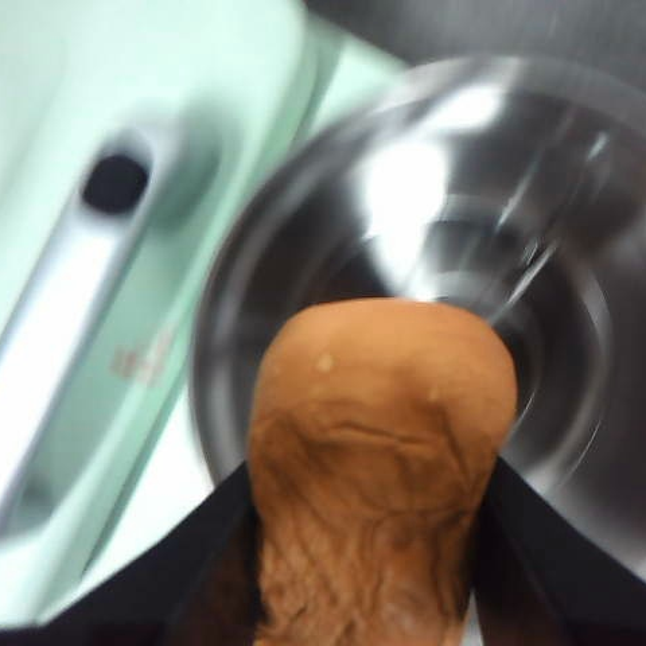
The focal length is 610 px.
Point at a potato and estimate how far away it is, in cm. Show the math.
Pixel: (378, 431)
Edge pixels: (249, 472), (490, 472)
Span in pixels = 490 - 249 = 241 px
Actual span ≈ 3.6 cm
Depth = focal length * actual span / span in pixels = 610 * 3.6 / 241 = 9.1 cm
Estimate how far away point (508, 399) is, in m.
0.10
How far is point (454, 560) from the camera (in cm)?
8.8
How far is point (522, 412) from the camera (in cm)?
20.2
